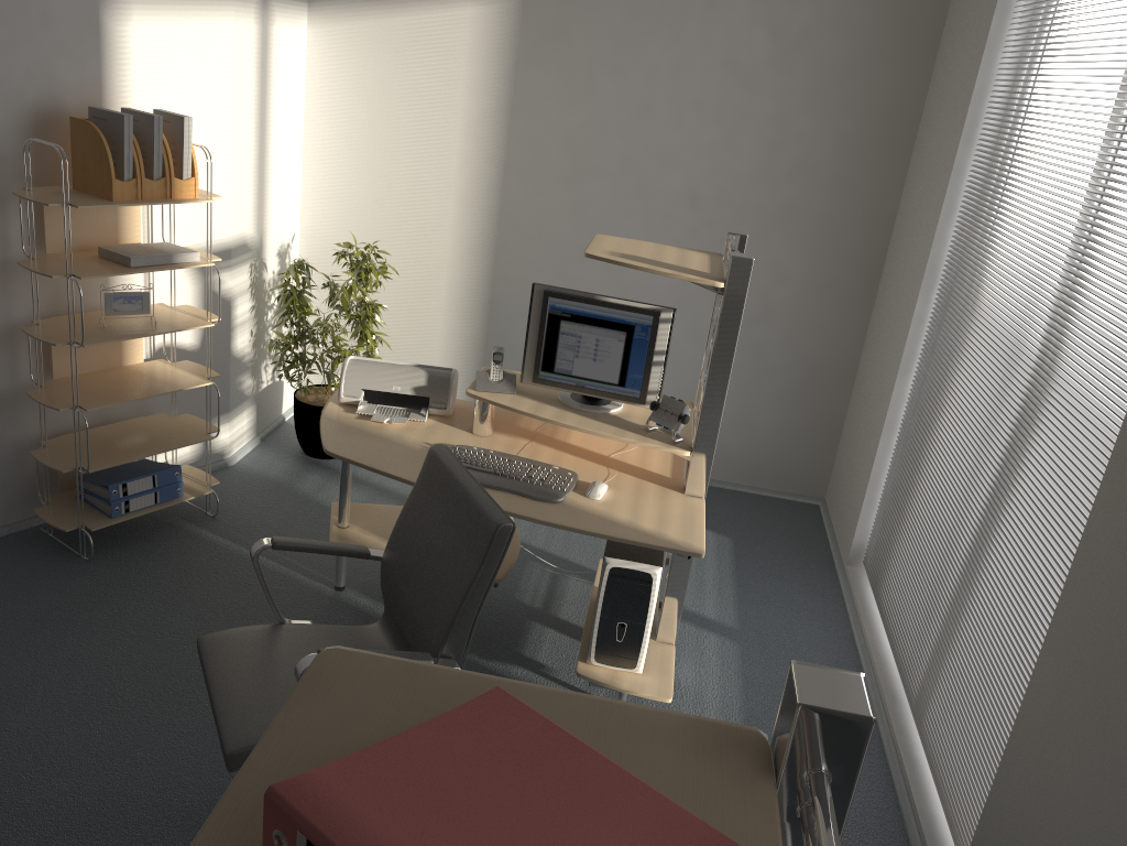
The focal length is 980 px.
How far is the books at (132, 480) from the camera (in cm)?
402.9
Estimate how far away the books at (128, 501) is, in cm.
404.3
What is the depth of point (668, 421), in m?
3.342
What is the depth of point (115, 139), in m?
3.525
